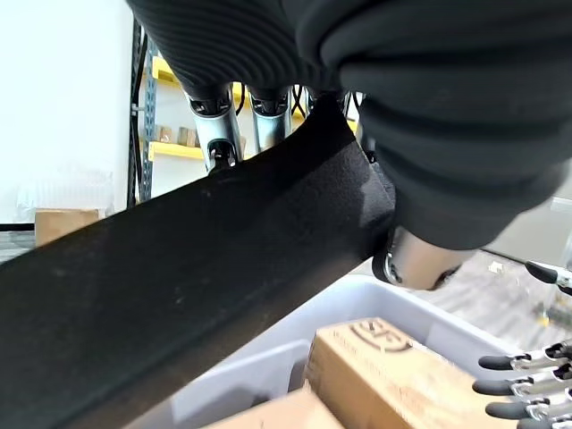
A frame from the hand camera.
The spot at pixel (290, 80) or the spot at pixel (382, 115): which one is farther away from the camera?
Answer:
spot at pixel (290, 80)
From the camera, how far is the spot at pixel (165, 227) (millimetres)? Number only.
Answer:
98
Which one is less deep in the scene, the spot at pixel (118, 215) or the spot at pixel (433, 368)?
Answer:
spot at pixel (118, 215)
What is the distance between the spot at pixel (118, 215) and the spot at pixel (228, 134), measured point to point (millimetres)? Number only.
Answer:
60
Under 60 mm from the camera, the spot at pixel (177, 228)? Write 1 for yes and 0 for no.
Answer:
0
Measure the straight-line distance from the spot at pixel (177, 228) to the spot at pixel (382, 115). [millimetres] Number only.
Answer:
74
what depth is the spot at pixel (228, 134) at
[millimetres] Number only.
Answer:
133
